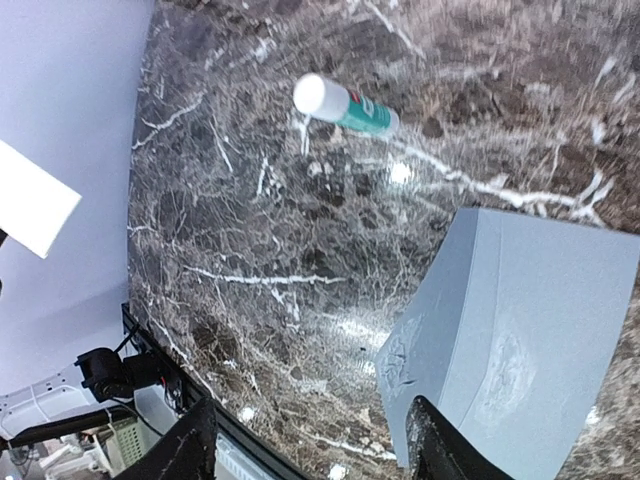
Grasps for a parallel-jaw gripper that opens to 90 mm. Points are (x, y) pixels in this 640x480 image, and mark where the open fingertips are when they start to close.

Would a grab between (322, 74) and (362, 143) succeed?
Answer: Yes

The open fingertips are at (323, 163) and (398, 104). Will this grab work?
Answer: No

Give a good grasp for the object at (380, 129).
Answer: [[328, 138], [354, 73]]

